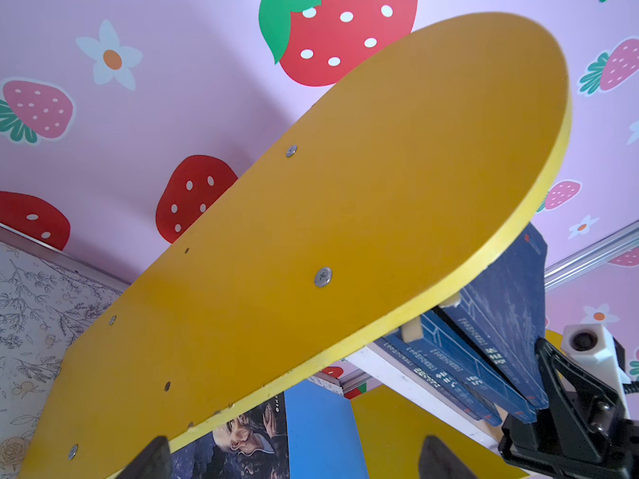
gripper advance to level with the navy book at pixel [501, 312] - 4 in
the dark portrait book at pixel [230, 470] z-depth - 13 in
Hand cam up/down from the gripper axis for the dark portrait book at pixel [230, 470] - down
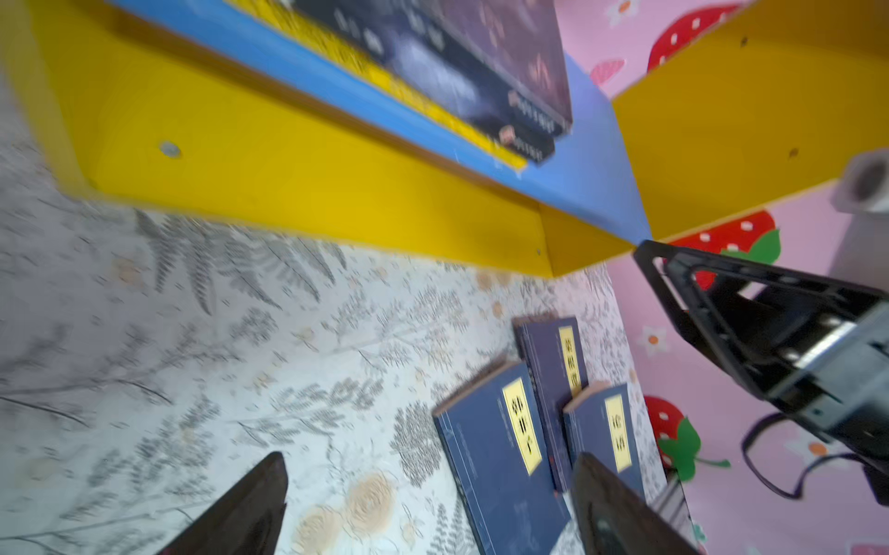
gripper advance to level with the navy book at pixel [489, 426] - 6 in
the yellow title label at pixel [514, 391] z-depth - 13 in
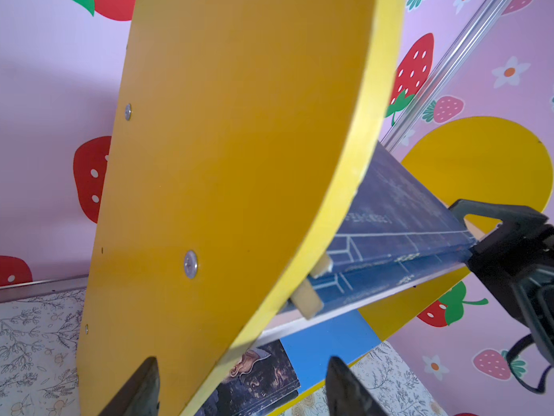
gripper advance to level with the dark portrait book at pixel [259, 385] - 6 in
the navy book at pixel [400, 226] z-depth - 6 in
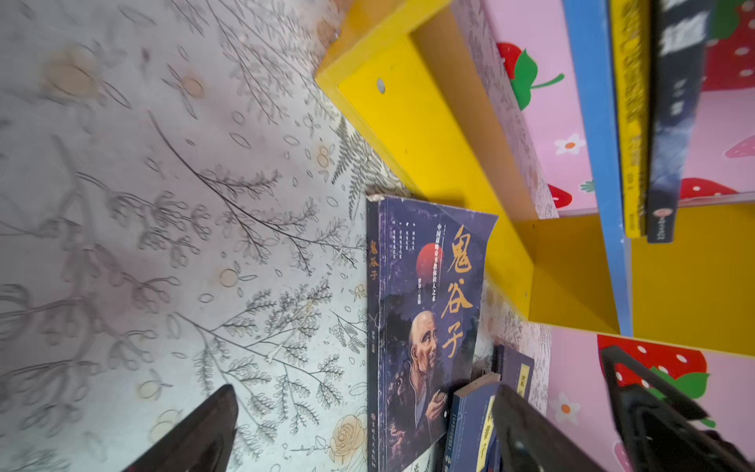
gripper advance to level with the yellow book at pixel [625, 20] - 3 in
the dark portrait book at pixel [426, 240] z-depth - 9 in
